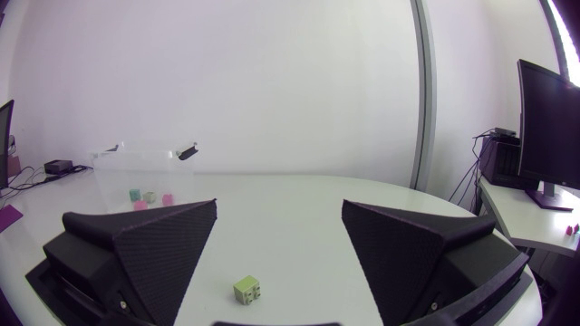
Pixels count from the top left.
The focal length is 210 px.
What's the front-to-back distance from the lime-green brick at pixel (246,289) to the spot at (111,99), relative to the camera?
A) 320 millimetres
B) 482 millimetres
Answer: B
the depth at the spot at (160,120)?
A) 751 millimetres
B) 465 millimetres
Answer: A
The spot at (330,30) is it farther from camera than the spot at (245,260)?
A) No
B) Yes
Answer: B
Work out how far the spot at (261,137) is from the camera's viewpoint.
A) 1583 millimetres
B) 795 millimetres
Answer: B
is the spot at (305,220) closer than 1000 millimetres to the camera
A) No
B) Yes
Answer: B
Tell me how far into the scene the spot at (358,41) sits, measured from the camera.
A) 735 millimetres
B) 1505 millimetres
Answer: A
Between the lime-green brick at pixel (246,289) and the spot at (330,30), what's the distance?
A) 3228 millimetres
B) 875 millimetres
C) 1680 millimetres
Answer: B
